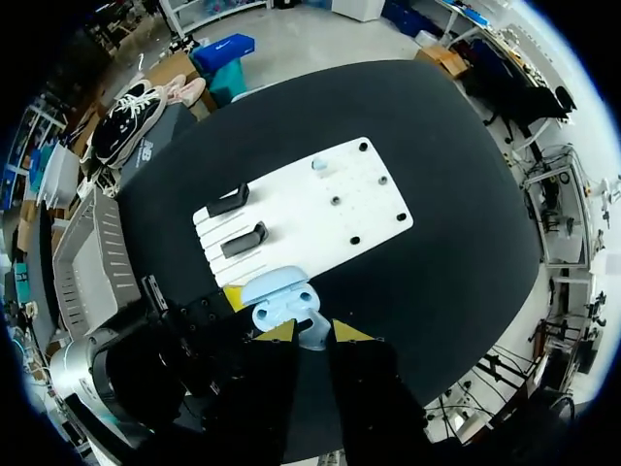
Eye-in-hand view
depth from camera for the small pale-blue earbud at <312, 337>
103 millimeters.

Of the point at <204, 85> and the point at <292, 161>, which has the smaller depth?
The point at <292, 161>.

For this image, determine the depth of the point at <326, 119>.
295 millimeters.

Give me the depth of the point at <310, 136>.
292 millimeters.

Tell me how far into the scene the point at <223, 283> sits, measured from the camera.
267 millimeters.

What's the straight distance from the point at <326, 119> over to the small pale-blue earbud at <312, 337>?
321 millimeters.

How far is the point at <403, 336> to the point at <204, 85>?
956 millimeters.

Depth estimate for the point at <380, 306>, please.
283 millimeters.

